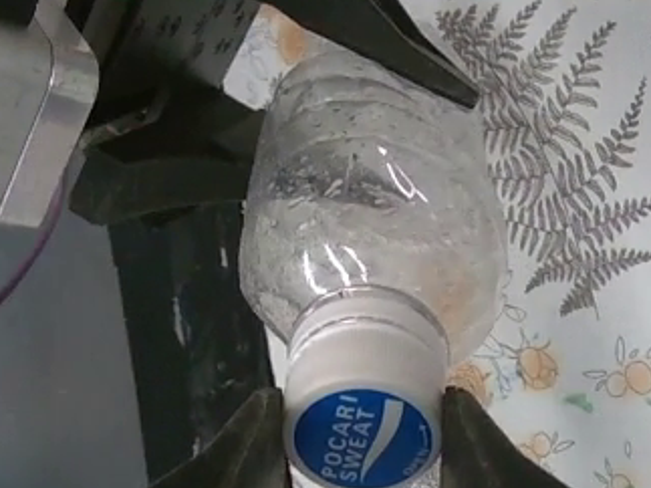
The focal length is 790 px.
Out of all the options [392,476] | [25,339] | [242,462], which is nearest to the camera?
[242,462]

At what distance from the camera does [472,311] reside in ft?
0.57

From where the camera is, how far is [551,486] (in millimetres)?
94

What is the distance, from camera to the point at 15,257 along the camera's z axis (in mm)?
637

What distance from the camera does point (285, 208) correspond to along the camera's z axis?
0.597 feet

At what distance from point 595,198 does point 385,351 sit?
20.7 centimetres

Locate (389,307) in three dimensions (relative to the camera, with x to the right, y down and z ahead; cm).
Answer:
(1.2, 1.2, 15.0)

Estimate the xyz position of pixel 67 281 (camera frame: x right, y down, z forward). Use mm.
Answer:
(-185, 28, 581)

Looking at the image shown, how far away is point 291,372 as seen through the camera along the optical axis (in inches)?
5.78

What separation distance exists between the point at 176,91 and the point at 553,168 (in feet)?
0.54

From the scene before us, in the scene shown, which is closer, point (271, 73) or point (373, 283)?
point (373, 283)

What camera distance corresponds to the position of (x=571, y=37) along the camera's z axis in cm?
33.2

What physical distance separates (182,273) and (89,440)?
14.9 centimetres

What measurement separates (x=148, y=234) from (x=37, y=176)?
1.212ft

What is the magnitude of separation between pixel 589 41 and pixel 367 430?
0.803 ft

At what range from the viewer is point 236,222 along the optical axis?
0.47 meters

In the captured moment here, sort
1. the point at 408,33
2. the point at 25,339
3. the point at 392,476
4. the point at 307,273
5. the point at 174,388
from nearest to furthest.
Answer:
the point at 392,476 < the point at 307,273 < the point at 408,33 < the point at 174,388 < the point at 25,339

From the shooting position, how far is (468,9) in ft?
1.21

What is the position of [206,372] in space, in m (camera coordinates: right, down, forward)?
(-0.070, 0.076, 0.471)

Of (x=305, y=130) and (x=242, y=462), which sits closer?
(x=242, y=462)

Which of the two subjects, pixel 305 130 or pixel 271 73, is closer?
pixel 305 130

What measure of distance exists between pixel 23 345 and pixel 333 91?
1.567 ft

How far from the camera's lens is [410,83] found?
0.24m
